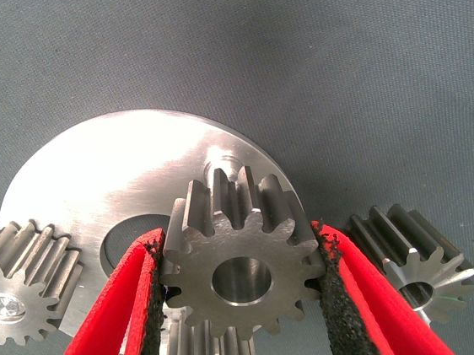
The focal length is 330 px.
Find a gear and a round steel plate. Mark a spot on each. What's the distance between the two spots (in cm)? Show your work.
Gear: at (240, 264), depth ≈ 8.9 cm
Round steel plate: at (121, 165), depth ≈ 12.7 cm
Offset across the image ≈ 5.0 cm
Depth offset = 12.7 - 8.9 = 3.8 cm
Straight-line distance = sqrt(offset across the image^2 + depth offset^2) = sqrt(5.0^2 + 3.8^2) = 6.3 cm
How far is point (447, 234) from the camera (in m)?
0.16
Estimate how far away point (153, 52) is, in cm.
11.7
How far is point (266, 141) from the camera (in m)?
0.13
